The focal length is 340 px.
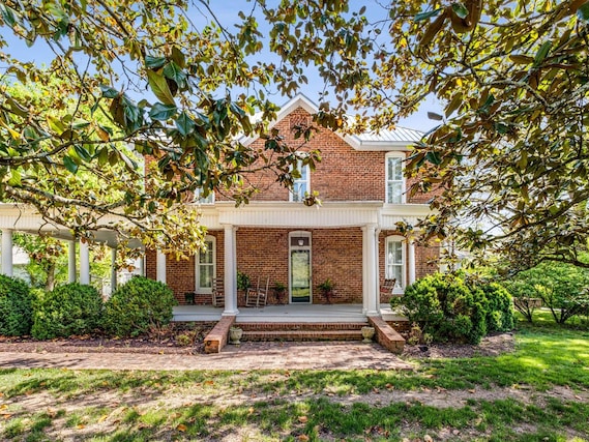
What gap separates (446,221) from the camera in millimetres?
4144

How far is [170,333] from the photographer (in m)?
9.37

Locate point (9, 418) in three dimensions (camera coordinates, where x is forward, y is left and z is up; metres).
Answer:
(4.51, 3.74, -2.60)

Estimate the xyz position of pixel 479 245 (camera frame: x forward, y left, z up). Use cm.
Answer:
(416, -226, -30)

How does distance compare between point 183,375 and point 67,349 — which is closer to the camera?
point 183,375

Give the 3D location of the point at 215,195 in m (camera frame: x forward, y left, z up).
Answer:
(12.21, 2.81, 0.92)

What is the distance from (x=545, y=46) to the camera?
1.71 m

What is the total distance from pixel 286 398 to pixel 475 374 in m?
3.66

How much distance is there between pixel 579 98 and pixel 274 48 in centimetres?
287

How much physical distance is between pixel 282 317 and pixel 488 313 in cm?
594

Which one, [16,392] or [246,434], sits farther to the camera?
[16,392]

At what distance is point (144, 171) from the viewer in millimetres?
12063

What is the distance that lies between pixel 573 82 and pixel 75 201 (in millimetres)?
4964

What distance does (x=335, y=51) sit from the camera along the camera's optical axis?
3.86m

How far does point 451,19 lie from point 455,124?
0.99m

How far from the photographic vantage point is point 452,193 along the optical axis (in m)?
4.16

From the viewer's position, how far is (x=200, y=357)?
749cm

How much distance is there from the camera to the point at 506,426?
428 cm

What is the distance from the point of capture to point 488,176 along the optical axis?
4056 mm

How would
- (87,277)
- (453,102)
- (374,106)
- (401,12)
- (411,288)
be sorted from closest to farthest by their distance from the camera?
(453,102), (401,12), (374,106), (411,288), (87,277)

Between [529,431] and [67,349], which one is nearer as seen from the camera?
[529,431]

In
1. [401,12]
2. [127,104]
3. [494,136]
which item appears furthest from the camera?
[401,12]

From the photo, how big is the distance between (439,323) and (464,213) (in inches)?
203
